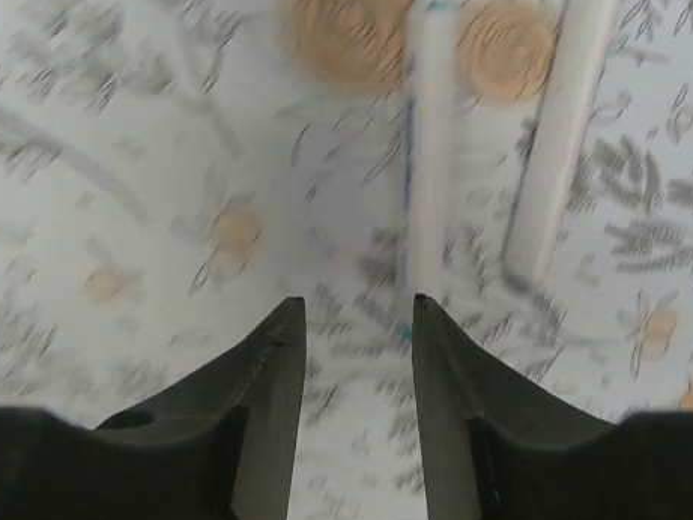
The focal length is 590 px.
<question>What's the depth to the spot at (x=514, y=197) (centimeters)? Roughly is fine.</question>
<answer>17 cm</answer>
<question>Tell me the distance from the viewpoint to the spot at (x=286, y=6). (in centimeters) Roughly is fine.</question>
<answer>14 cm</answer>
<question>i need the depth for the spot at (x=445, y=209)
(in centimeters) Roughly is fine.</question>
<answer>16 cm</answer>
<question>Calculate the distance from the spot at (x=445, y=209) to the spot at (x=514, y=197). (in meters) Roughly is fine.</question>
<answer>0.02 m</answer>
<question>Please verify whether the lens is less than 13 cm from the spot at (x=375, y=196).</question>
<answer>no</answer>
